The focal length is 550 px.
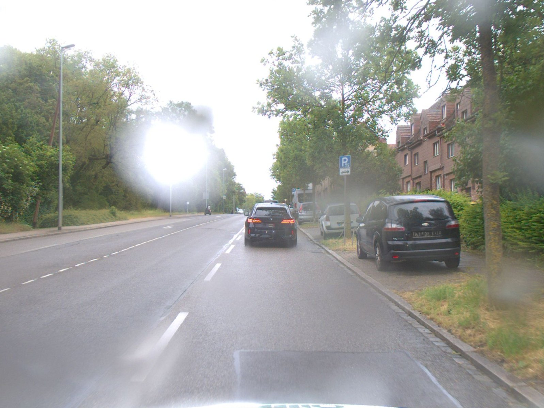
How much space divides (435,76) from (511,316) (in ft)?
12.3

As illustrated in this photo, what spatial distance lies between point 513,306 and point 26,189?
2759 cm

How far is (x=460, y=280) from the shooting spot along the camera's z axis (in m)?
10.6

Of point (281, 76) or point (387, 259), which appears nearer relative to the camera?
point (387, 259)

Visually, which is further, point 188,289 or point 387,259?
point 387,259

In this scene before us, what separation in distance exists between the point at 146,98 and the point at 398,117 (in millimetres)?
47572

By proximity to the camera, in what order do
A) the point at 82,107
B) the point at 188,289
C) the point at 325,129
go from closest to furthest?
the point at 188,289 < the point at 325,129 < the point at 82,107

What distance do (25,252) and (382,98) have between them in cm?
1333

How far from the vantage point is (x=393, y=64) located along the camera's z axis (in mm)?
8933

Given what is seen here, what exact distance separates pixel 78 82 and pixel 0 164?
3414cm

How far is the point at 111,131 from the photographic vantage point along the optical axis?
62215mm

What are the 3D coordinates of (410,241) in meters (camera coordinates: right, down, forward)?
(2.98, 0.78, 11.84)

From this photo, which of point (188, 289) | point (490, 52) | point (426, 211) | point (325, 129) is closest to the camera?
point (490, 52)

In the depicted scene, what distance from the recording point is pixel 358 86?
61.9ft

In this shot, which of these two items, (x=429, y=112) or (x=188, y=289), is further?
(x=429, y=112)

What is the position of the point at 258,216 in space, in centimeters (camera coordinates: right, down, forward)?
(-44, 42, 1870)

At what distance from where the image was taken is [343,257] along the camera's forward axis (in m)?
15.6

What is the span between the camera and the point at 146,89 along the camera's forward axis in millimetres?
68045

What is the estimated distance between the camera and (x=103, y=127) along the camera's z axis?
62.3m

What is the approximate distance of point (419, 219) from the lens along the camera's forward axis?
11.8 metres

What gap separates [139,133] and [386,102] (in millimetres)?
46294

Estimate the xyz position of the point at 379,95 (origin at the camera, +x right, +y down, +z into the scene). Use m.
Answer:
(4.30, -4.11, 21.82)

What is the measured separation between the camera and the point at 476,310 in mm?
6761
